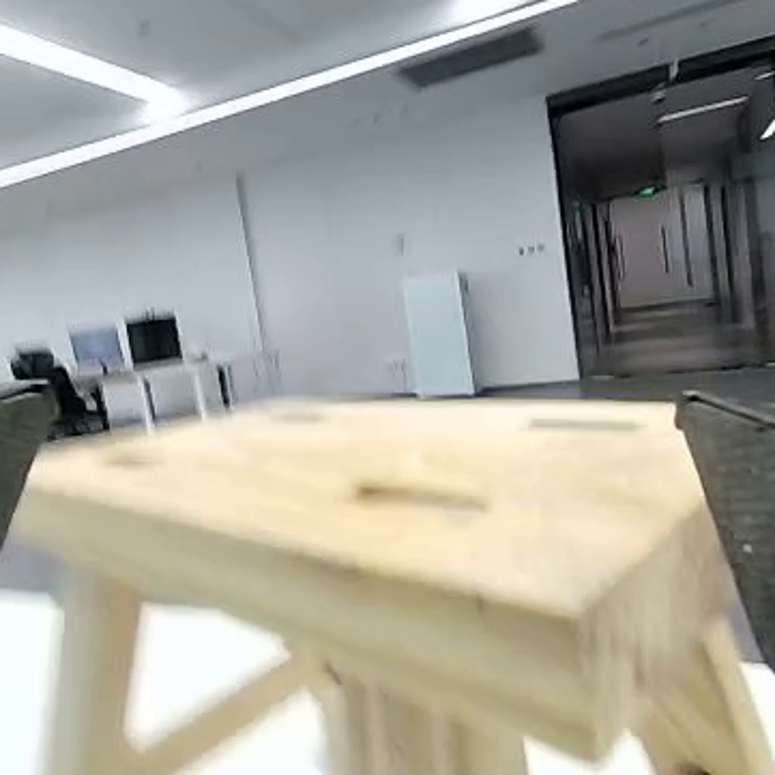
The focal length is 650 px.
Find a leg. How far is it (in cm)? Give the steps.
Position in the image: (95, 651)
Edge pixels: (57, 702), (125, 710)
Apparent span = sqrt((125 - 57)**2 + (710 - 702)**2) = 68 px
Physical span ~ 2.9 cm
Distance from the camera = focal length * physical span / apparent span = 650 * 2.9 / 68 = 27.7 cm
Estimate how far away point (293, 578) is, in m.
0.20
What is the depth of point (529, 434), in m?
0.30
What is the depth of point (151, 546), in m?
0.25
